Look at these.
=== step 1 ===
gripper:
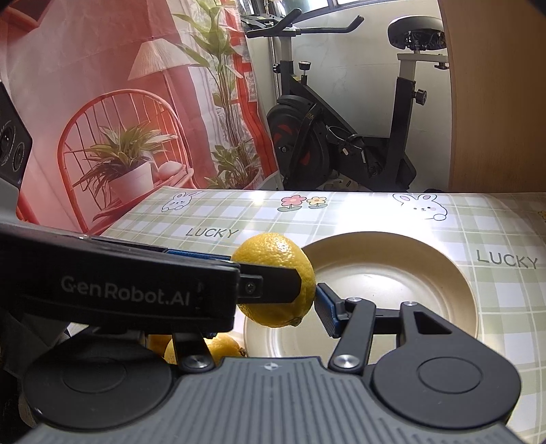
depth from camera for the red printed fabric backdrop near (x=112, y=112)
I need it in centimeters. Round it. about 56 centimeters
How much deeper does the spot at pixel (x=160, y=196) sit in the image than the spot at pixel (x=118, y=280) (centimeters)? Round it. about 51 centimeters
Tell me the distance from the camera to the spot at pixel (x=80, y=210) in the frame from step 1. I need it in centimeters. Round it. about 56 centimeters
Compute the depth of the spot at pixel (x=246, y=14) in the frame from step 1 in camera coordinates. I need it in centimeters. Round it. about 90 centimeters
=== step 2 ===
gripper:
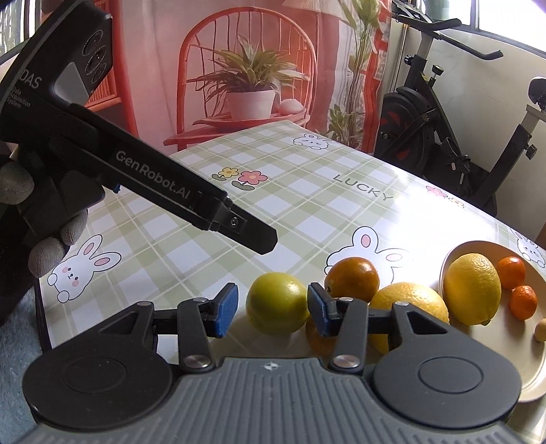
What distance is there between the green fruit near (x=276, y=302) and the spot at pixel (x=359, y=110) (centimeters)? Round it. about 102 centimeters
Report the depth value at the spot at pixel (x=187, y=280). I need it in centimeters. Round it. about 22 centimeters
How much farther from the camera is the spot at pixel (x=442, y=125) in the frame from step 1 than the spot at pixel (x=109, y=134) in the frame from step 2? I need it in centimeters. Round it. 78 centimeters
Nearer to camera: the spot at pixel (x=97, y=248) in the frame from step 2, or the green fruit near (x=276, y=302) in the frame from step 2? the green fruit near (x=276, y=302) in the frame from step 2
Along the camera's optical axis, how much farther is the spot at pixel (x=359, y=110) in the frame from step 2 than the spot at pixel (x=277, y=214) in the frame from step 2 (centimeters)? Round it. about 65 centimeters
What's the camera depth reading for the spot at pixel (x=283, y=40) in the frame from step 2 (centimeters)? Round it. about 56 centimeters
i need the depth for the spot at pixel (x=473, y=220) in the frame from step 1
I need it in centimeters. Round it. about 25 centimeters
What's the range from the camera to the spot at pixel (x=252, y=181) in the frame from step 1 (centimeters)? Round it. about 110 centimeters
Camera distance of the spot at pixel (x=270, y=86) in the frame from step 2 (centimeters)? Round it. about 62 centimeters
